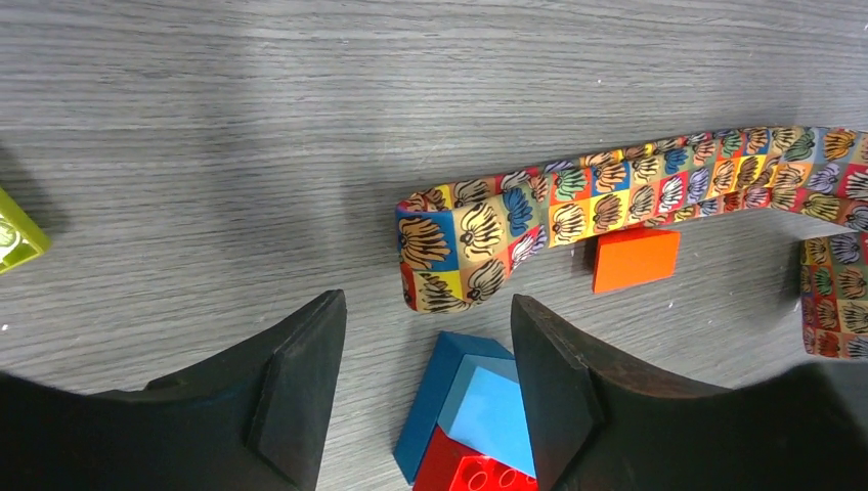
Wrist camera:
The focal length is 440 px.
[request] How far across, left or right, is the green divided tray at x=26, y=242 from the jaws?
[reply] 100 millimeters left.
